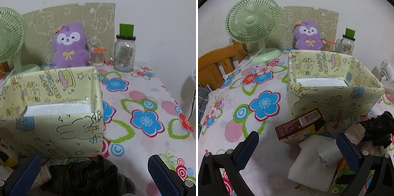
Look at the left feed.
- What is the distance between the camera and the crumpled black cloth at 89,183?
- 0.110 m, roughly.
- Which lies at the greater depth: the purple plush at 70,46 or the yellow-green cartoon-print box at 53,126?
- The purple plush is more distant.
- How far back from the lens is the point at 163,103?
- 0.328 m from the camera.
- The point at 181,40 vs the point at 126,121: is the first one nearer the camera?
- No
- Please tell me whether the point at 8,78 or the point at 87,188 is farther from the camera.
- The point at 8,78 is more distant.
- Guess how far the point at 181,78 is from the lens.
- Close to 0.638 m.
